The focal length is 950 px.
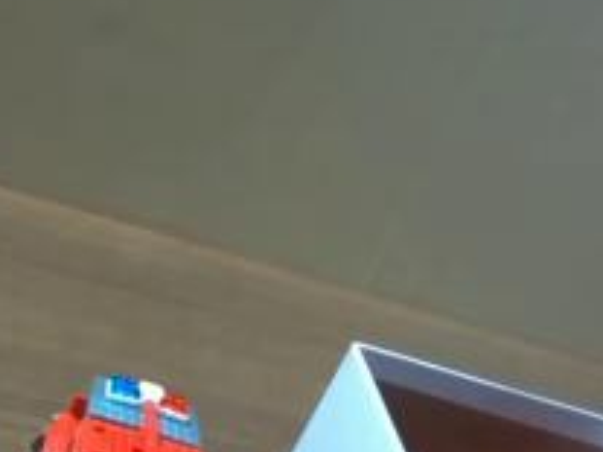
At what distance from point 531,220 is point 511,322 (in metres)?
0.080

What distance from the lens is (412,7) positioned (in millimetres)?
601

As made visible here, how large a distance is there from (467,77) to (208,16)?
0.542 ft

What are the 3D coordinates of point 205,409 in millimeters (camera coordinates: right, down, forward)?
(-48, 91, 469)

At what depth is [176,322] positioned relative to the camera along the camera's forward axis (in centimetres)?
53.6

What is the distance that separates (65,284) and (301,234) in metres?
0.190

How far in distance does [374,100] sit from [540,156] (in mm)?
118

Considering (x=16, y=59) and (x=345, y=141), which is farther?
(x=345, y=141)

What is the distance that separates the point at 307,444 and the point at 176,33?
0.939 feet

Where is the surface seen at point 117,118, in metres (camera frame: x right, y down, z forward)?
(-0.116, -0.068, 0.595)

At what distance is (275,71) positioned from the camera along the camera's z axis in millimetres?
602

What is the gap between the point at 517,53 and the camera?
62.8 centimetres

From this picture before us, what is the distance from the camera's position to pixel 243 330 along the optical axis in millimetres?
560

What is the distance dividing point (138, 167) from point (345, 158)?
0.436ft

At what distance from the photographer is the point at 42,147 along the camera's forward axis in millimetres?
592

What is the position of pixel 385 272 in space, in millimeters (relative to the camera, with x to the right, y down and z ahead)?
(54, 33, 682)

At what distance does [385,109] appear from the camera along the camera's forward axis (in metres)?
0.628

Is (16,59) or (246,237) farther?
(246,237)

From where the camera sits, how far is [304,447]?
15.67 inches

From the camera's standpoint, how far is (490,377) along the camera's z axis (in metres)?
0.651
